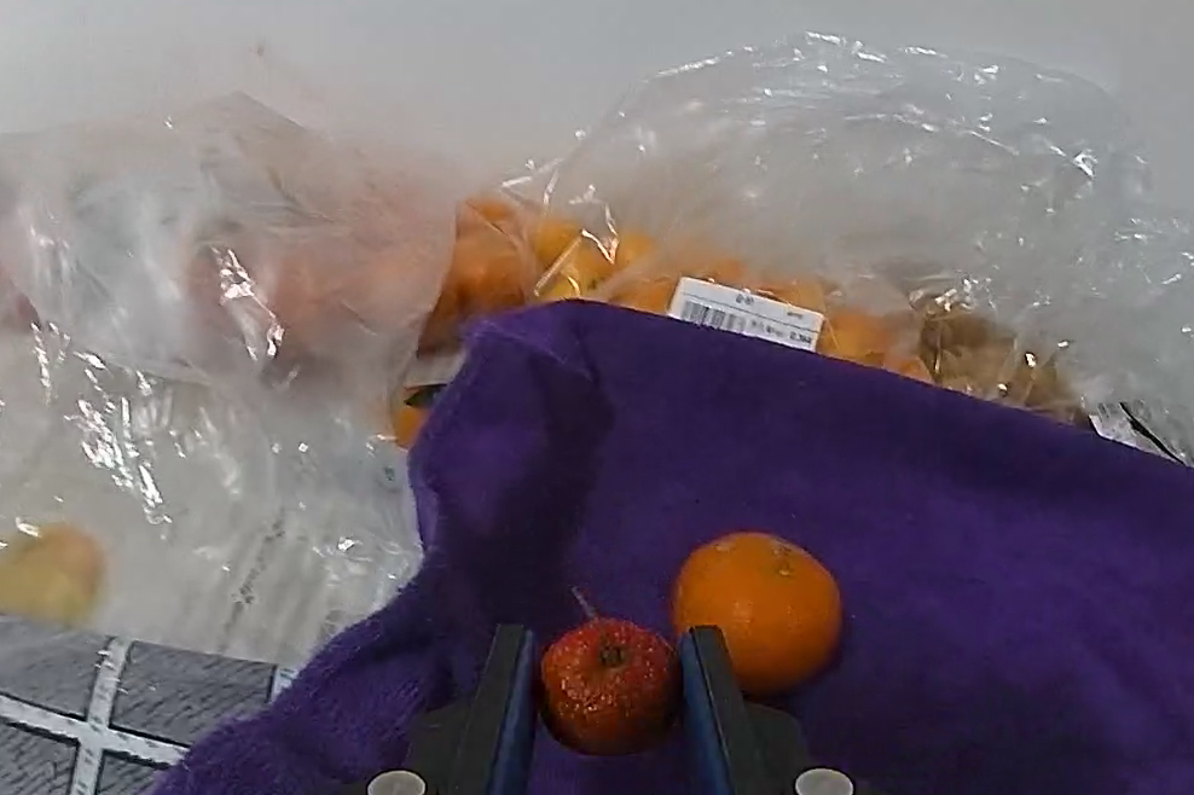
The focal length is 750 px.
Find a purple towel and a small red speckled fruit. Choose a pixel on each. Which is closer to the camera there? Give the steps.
Purple towel: pixel (921, 491), depth: about 24.7 cm
Small red speckled fruit: pixel (607, 684), depth: about 10.4 cm
Depths: 10.4 < 24.7
Closer: small red speckled fruit
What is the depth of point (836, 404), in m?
0.25
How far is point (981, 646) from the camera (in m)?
0.20
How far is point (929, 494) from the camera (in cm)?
24.7
